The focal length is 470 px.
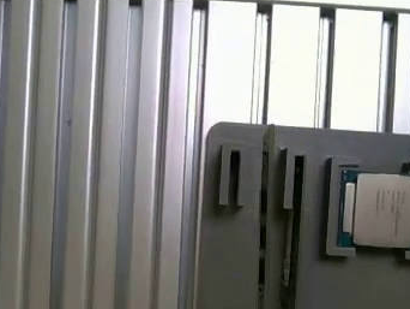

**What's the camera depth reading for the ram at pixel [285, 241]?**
around 27.9 cm

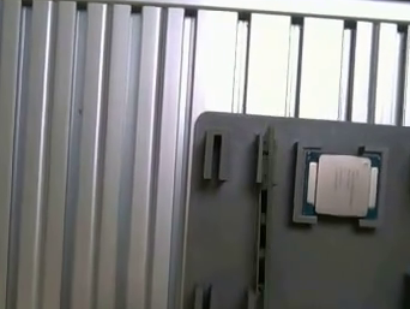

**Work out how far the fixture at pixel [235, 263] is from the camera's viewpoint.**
around 33.4 cm

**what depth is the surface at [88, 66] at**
around 35.9 cm

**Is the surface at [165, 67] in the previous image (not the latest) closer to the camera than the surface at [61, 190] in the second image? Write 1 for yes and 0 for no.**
1

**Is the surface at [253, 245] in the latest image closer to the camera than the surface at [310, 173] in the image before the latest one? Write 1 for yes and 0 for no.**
0

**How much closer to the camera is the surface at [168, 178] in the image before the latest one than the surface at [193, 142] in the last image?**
5.6 cm

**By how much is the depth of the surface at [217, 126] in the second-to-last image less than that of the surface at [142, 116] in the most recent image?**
6.4 cm

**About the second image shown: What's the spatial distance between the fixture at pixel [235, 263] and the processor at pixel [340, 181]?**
around 9.5 cm

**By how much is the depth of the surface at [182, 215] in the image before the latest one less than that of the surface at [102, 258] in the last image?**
5.2 cm

